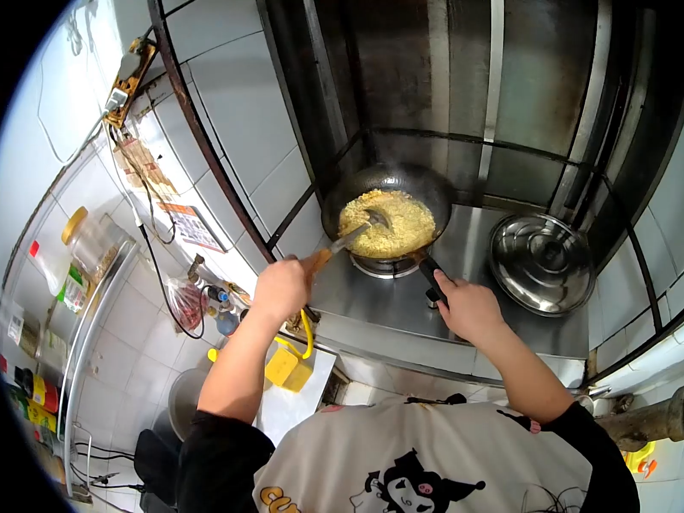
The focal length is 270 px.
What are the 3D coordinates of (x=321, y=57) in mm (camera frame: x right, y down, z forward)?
(-84, -572, 605)

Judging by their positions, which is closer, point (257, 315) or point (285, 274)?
point (257, 315)

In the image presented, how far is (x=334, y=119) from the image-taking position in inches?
29.35

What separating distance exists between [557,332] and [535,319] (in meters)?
0.10

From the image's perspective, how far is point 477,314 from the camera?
0.32 m

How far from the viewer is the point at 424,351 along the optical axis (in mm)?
604

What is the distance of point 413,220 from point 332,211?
7.83 inches

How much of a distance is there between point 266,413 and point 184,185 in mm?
720

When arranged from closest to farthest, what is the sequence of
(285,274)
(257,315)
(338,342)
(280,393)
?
1. (257,315)
2. (285,274)
3. (338,342)
4. (280,393)

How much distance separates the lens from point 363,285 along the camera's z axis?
0.88 metres

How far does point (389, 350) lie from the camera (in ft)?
2.08

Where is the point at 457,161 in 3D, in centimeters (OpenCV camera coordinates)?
(34.8, -29.8, 72.5)

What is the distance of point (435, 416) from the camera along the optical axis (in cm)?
28.2

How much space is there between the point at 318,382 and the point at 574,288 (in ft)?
2.62

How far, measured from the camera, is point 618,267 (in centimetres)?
37.7

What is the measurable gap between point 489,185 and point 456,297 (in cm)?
60.1

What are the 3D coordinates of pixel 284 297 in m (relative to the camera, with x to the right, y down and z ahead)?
(-0.079, 0.055, 0.352)

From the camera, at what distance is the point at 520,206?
0.76 metres

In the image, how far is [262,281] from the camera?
0.37 m

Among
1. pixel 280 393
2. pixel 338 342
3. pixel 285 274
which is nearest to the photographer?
pixel 285 274

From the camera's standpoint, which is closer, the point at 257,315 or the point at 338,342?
the point at 257,315

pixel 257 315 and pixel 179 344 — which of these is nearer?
pixel 257 315

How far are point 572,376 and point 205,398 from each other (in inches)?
31.98
